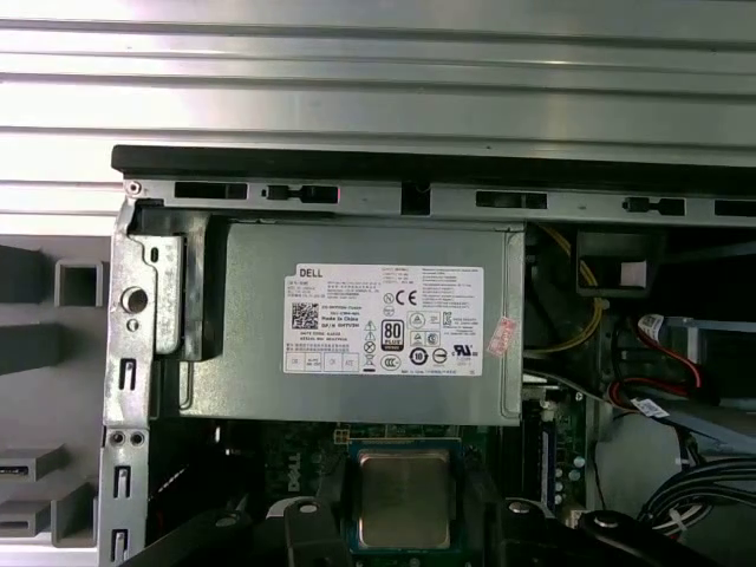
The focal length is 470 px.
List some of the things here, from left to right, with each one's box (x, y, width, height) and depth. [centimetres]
1. silver power supply unit: [181, 221, 342, 204], 18.3 cm
2. green circuit board: [261, 422, 228, 81], 32.2 cm
3. yellow cable: [527, 224, 75, 130], 19.1 cm
4. green circuit board: [554, 397, 33, 123], 32.4 cm
5. red cable: [608, 378, 78, 32], 30.1 cm
6. black cable bundle: [638, 458, 118, 77], 26.7 cm

